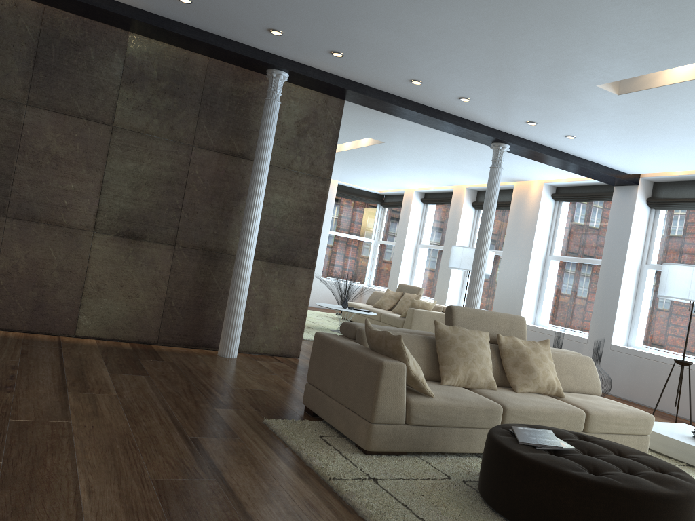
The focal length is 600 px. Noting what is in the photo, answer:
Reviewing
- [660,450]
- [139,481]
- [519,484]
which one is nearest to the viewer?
[139,481]

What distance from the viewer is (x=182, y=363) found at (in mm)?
5293

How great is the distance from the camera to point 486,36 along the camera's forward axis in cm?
456

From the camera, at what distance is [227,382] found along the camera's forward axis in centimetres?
489

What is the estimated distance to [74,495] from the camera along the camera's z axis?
2.43 m

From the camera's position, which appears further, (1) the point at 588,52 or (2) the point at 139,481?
(1) the point at 588,52

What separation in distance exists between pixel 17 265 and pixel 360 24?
3636mm

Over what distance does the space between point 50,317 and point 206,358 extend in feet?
4.77

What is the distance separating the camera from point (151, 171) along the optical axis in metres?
5.81

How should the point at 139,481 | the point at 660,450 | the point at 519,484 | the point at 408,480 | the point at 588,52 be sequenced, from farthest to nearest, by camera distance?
1. the point at 660,450
2. the point at 588,52
3. the point at 408,480
4. the point at 519,484
5. the point at 139,481

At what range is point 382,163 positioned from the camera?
1064cm

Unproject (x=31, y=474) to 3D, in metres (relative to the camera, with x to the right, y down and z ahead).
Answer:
(-1.34, 0.91, 2.55)

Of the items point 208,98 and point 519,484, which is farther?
point 208,98

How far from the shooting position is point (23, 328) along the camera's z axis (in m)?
5.41

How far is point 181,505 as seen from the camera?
2504mm

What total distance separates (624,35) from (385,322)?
7.20 metres

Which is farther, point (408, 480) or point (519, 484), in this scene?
point (408, 480)

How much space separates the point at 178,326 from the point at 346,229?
901cm

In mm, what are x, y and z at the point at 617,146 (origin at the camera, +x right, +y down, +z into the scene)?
(3098, -1313, 6912)

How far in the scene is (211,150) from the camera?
6047 mm

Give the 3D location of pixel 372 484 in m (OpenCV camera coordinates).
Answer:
(0.13, 1.15, 3.09)

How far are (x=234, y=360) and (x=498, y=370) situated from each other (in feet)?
8.47

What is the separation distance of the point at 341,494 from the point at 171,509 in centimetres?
83
